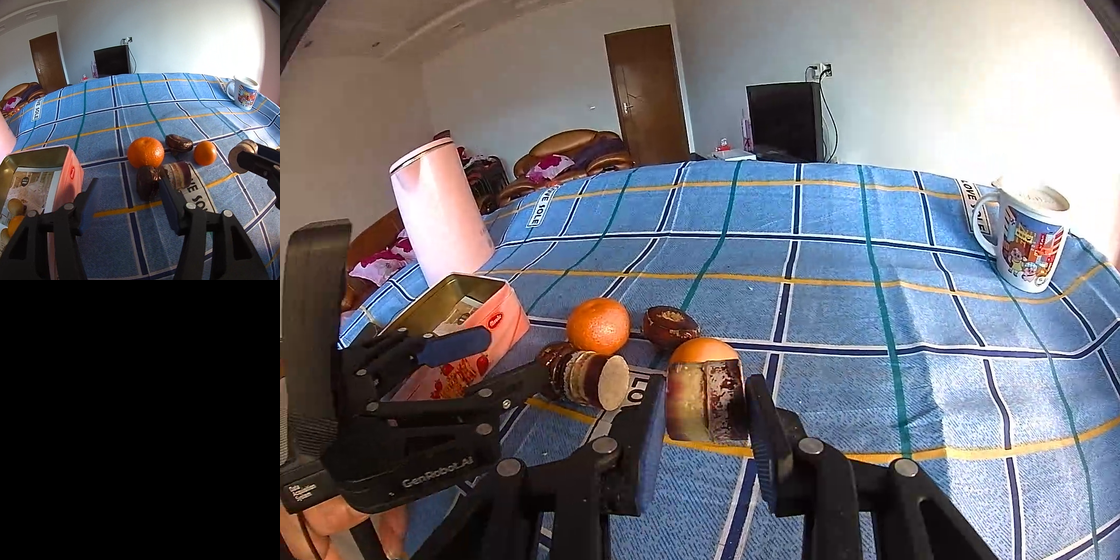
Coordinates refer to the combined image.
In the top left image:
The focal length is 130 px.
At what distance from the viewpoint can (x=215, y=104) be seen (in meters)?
0.332

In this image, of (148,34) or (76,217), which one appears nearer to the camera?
(76,217)

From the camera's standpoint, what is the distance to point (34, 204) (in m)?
0.120

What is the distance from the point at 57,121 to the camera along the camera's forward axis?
0.911 ft

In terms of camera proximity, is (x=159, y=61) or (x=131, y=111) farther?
(x=159, y=61)

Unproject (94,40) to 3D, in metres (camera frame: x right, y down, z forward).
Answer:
(-0.735, -1.751, 1.716)

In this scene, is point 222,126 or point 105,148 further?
point 222,126

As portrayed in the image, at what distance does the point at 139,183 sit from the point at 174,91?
0.973 ft

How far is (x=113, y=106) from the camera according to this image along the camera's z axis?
0.304m

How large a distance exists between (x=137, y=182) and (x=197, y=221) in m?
0.086

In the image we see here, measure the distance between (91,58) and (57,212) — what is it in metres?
2.720

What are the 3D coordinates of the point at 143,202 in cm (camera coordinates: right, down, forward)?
(0.5, 6.9, 13.4)

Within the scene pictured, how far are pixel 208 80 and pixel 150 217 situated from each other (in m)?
0.445

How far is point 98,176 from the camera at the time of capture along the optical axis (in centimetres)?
16.3

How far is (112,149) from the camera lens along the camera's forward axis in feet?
0.660

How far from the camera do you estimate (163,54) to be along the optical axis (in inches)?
45.60

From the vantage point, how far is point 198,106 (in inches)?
12.28
